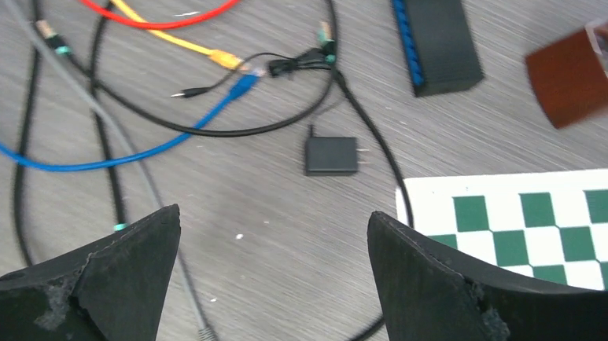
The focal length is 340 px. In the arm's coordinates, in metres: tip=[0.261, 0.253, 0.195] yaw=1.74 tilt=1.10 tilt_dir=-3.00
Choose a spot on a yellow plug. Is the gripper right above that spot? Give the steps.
Yellow plug: pixel (219, 56)
Going straight down, the gripper lands at: (264, 237)
Gap right in the picture ≈ -0.046 m
Gap up in the picture ≈ 0.180 m
Picture right, in the arm's axes = (cos(yaw), sin(yaw)) = (cos(1.74), sin(1.74)) = (-0.168, 0.986)
Picture up, in the arm's axes = (-sin(yaw), cos(yaw)) = (-0.986, -0.168)
Move = gap right × picture right + gap up × picture up = -0.046 × (-0.168, 0.986) + 0.180 × (-0.986, -0.168) = (-0.170, -0.076) m
Goal = tip + move = (0.261, 0.253) + (-0.170, -0.076) = (0.091, 0.177) m
Length of the move = √((-0.170)² + (-0.076)²) = 0.186 m
Lined up (within 0.02 m)? 0.186 ≥ 0.02, so no
